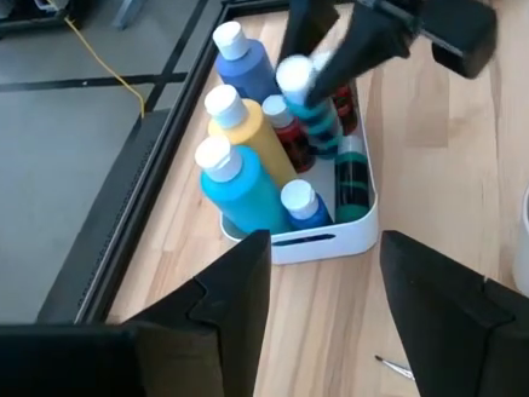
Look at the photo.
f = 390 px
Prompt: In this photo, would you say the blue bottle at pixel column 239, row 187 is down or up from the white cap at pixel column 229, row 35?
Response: down

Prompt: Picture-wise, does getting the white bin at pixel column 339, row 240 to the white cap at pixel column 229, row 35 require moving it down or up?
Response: up

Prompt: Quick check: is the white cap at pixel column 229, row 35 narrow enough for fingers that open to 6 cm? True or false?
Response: true

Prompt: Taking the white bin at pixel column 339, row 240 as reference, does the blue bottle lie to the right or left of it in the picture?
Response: left

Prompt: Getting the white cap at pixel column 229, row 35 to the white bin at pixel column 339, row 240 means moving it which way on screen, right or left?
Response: right

